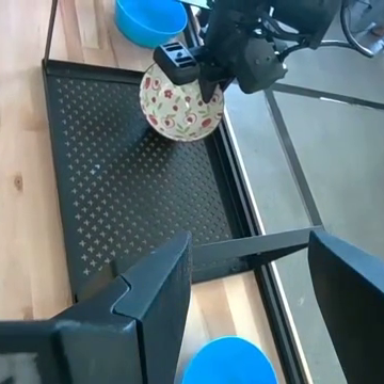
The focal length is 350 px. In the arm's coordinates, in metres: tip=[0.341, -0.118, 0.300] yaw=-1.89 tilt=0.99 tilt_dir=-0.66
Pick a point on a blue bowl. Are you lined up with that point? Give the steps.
Blue bowl: pixel (227, 366)
Going straight down, the gripper lands at: (93, 350)
Gap right in the image ≈ 0.144 m
Gap up in the image ≈ -0.008 m
Image right, in the arm's axes = (cos(yaw), sin(yaw)) = (cos(-1.89), sin(-1.89)) = (-0.314, -0.949)
Image up, in the arm's axes = (-sin(yaw), cos(yaw)) = (0.949, -0.314)
Move = gap right · image right + gap up · image up = 0.144 · (-0.314, -0.949) + (-0.008) · (0.949, -0.314) = (-0.053, -0.134) m
Goal = tip + move = (0.341, -0.118) + (-0.053, -0.134) = (0.288, -0.252) m
Length of the move = √((-0.053)² + (-0.134)²) = 0.144 m
Lined up (within 0.02 m)? 0.144 ≥ 0.02, so no
